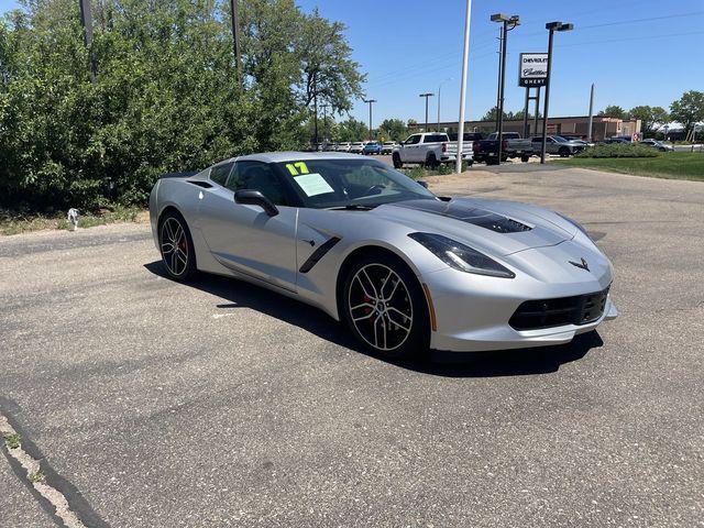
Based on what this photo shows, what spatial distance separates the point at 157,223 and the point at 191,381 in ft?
9.47

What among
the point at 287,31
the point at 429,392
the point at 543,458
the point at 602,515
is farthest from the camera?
the point at 287,31

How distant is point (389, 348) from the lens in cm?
364

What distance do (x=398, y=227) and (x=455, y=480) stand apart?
168 centimetres

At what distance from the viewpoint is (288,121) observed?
15.2 m

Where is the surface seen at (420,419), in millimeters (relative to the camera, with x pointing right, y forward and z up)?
(361, 2949, -818)

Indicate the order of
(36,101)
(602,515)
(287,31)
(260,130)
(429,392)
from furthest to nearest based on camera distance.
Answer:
1. (287,31)
2. (260,130)
3. (36,101)
4. (429,392)
5. (602,515)

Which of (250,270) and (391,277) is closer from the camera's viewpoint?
(391,277)

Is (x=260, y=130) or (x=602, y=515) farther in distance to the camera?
(x=260, y=130)

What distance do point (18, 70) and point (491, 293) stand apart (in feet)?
31.2

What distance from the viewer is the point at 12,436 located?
111 inches

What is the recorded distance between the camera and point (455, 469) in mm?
2533

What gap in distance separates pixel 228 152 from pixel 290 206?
949 cm

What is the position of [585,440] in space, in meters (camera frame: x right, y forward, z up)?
(1.14, 2.74, -0.86)

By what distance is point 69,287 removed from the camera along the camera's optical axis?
5.63 m

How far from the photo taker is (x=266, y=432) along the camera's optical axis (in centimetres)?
285

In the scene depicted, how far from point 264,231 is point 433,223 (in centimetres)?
144

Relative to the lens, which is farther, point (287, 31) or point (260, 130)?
point (287, 31)

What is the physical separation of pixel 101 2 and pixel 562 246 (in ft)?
123

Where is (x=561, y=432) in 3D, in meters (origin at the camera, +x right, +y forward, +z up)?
(1.05, 2.81, -0.85)

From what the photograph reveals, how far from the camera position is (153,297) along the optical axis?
5.25 metres

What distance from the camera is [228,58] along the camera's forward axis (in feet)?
47.1

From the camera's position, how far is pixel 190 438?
9.21 ft
